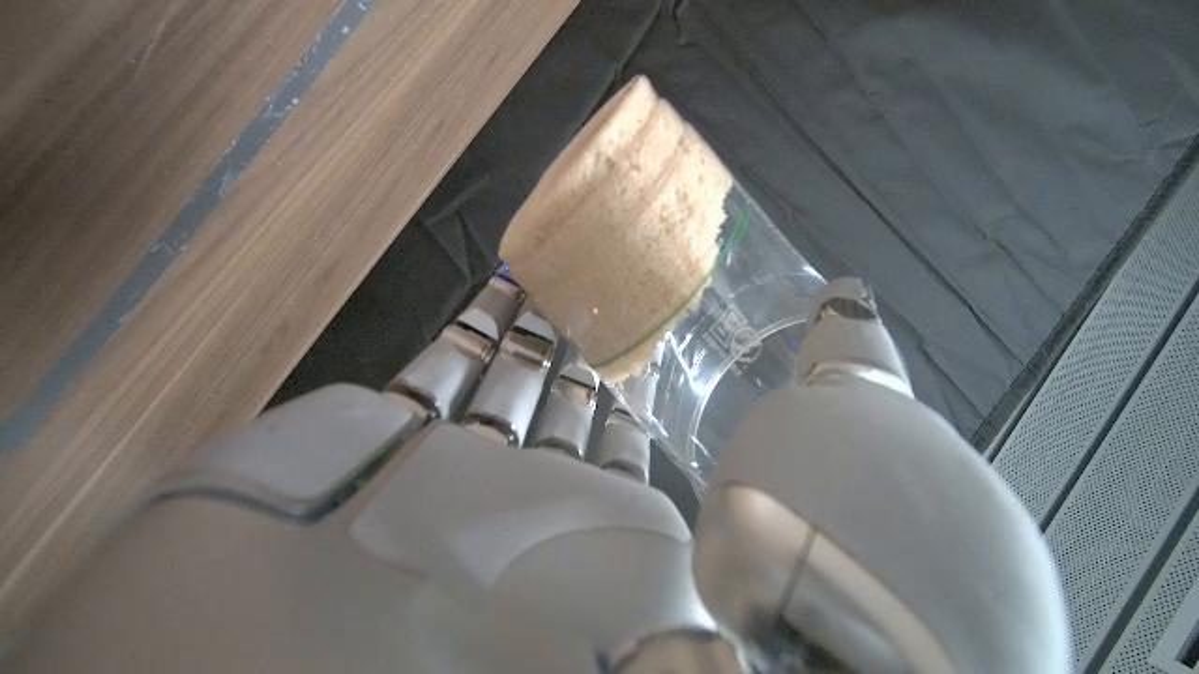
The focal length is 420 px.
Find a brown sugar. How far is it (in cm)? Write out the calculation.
Position in the image: (619, 225)
Endpoints: (555, 159), (696, 299)
Apparent span = √((696 - 555)² + (299 - 159)²) = 199 px
Physical span ≈ 4.5 cm
Depth = focal length × physical span / apparent span = 420 × 4.5 / 199 = 9.5 cm
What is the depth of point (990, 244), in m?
0.646
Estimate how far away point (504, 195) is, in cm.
51.4
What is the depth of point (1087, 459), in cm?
110.6
